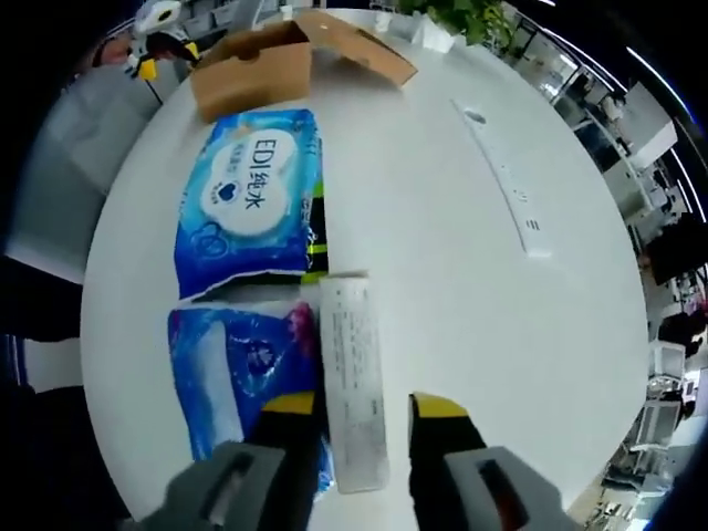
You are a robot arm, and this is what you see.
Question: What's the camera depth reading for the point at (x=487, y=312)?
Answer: 19 centimetres

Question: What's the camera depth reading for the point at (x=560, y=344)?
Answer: 19 centimetres

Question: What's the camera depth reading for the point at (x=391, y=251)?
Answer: 19 centimetres

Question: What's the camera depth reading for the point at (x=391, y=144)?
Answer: 23 centimetres

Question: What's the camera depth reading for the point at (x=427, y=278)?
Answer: 19 centimetres

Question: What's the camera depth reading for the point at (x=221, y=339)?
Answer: 10 centimetres

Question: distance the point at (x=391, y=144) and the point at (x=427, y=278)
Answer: 16 centimetres

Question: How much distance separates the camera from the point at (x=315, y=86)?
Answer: 25 centimetres

